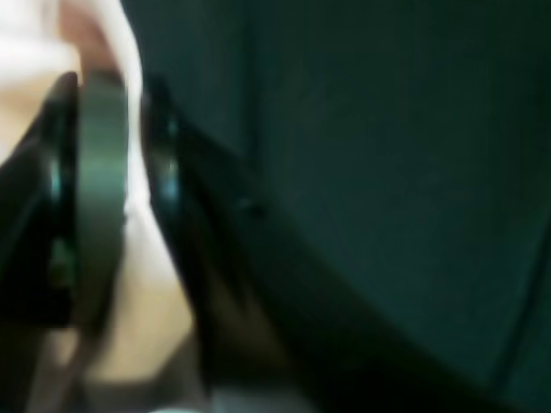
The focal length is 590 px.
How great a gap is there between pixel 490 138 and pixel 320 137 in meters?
0.080

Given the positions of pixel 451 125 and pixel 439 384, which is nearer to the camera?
pixel 439 384

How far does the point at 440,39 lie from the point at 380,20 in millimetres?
29

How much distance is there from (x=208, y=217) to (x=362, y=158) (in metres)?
0.163

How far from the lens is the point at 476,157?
0.885ft

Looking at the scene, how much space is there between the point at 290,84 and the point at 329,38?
2.5 cm

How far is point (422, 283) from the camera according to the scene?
0.856ft

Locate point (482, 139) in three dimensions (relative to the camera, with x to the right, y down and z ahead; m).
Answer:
(0.081, -0.029, 0.271)

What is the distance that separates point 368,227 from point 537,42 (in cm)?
11.1

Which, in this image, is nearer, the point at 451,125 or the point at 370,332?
the point at 370,332

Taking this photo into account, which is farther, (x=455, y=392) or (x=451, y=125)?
(x=451, y=125)

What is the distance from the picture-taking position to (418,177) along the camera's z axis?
10.10 inches

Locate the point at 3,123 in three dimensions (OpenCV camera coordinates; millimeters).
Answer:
(-74, -23, 150)

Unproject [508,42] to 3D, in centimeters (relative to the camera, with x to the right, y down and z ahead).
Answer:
(9.3, -6.9, 27.3)

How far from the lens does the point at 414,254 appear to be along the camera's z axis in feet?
0.847

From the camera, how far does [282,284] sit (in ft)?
0.243

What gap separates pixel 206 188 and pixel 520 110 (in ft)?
0.726

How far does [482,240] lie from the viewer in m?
0.274

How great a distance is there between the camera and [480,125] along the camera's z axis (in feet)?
0.885

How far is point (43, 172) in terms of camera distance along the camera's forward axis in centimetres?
8.7

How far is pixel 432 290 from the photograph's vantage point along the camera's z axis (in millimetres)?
263
